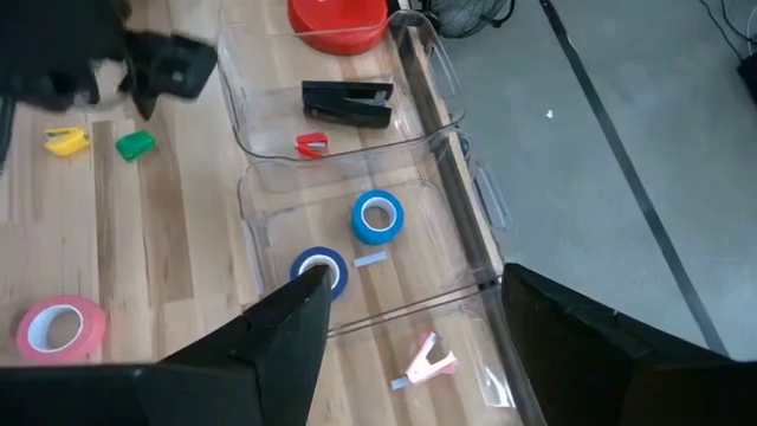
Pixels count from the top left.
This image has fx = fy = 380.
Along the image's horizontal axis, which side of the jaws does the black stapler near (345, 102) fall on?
left

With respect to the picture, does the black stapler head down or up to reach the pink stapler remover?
down

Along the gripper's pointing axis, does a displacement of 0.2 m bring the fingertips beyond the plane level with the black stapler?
no

